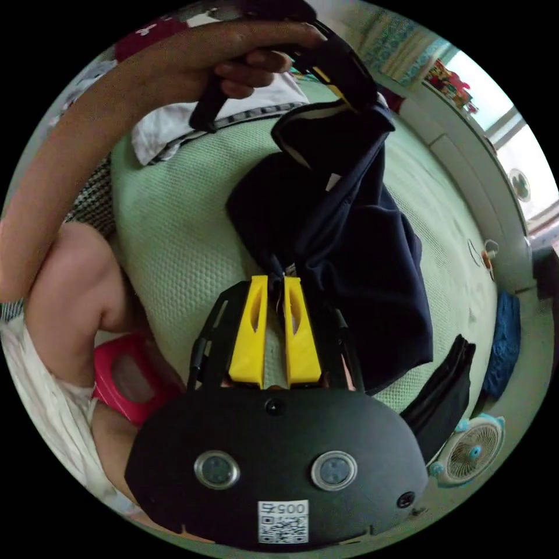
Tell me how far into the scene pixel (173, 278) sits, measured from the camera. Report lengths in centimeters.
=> About 15.4 centimeters from the camera.
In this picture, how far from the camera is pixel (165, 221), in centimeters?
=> Around 16.5 centimeters.
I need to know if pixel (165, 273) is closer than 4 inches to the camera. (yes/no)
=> no
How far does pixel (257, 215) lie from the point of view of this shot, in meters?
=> Its depth is about 0.175 meters.
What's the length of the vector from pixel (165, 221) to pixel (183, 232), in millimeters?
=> That's roughly 37 millimeters.
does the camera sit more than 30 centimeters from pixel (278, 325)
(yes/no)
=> no
